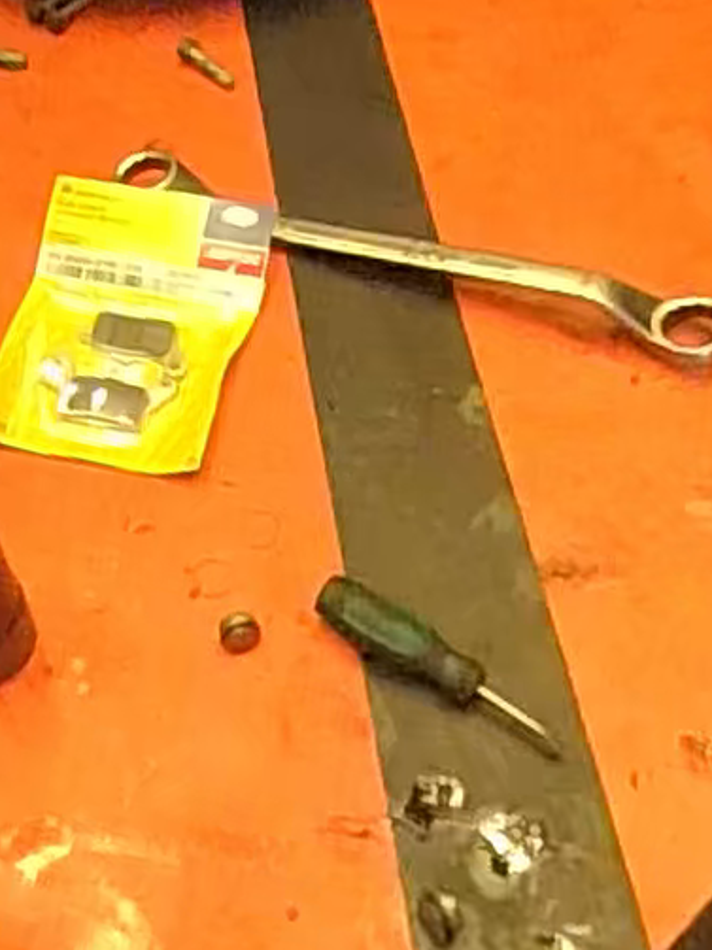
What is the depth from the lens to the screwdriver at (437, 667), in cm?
63.3
